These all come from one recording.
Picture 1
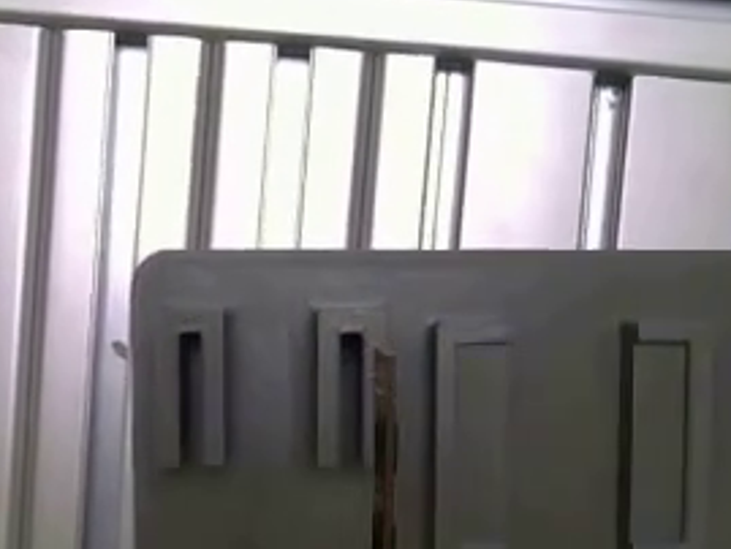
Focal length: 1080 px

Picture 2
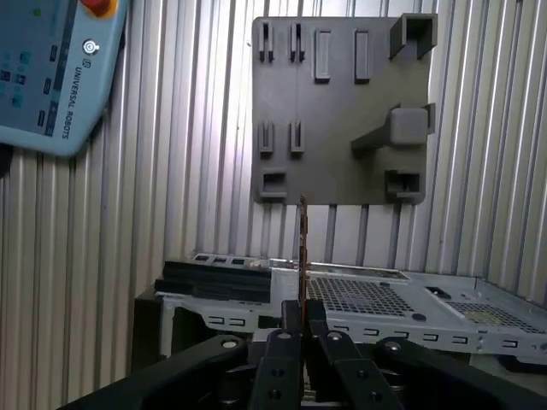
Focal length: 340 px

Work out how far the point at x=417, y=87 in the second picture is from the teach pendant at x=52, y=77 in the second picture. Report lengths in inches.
Approximately 16.3 inches
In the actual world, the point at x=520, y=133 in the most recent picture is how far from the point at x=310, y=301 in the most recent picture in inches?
Approximately 15.7 inches
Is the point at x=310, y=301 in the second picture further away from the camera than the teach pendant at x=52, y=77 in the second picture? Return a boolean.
False
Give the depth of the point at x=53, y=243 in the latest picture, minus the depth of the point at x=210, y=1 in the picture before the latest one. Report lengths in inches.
5.6 inches
